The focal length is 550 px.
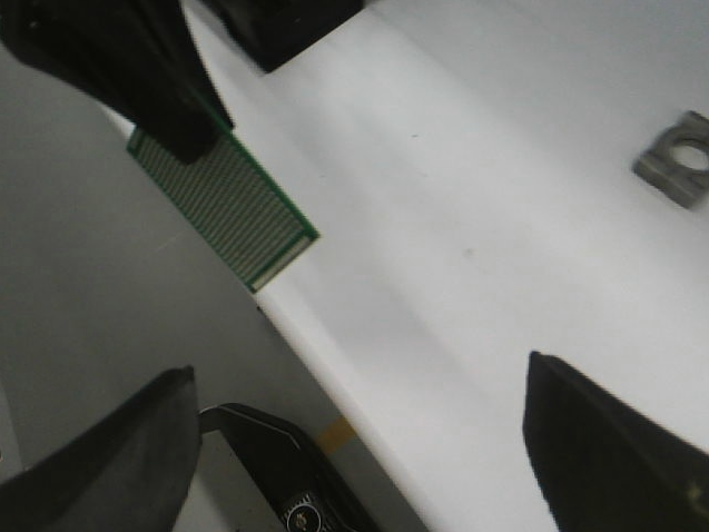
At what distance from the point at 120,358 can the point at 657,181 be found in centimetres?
110.0

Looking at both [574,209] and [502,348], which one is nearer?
[502,348]

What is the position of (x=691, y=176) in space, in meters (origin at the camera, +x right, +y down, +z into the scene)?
(0.187, -0.050, 0.308)

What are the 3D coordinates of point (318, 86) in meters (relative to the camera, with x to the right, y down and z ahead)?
(-0.025, -0.127, 0.386)

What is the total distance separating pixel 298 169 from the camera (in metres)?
0.357

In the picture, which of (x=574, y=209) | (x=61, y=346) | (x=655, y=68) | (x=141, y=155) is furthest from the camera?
(x=61, y=346)

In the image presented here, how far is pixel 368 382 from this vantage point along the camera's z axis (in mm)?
293

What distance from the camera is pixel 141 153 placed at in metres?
0.220

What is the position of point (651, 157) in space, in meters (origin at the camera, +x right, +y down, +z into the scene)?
(0.170, -0.062, 0.316)

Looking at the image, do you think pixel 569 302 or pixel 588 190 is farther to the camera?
pixel 588 190

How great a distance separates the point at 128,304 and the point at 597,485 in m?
1.247

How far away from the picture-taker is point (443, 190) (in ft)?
1.107

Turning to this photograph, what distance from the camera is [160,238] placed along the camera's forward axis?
4.170 ft

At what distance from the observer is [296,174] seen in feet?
1.169

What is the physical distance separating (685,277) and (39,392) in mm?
1221

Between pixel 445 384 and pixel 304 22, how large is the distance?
0.888 ft

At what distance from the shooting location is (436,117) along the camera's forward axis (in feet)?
1.185

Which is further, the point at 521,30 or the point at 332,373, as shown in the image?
the point at 521,30

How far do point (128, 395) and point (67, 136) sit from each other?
29.09 inches

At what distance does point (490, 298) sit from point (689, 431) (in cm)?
11.0

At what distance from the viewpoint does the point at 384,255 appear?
324 mm

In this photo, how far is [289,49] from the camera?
1.299 ft

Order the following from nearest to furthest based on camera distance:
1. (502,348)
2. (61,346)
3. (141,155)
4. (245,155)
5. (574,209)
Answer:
1. (245,155)
2. (141,155)
3. (502,348)
4. (574,209)
5. (61,346)
